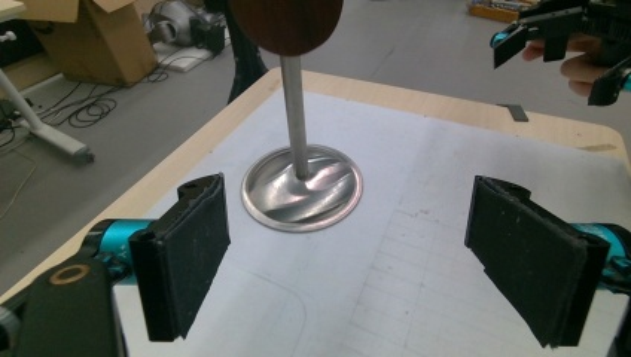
Query: From where this photo was taken, how far away is the surface at (615, 63), in metres? Number only.
Result: 0.30
Query: distance from camera to the surface at (122, 61), in metres? Number only.
Result: 1.83
Query: Tell me if the surface at (43, 188) is farther away than the surface at (588, 296). Answer yes or no.
Result: Yes.
Query: Let me check the distance from the surface at (43, 188) to the surface at (518, 140). (in metres) Number only.
Result: 1.68
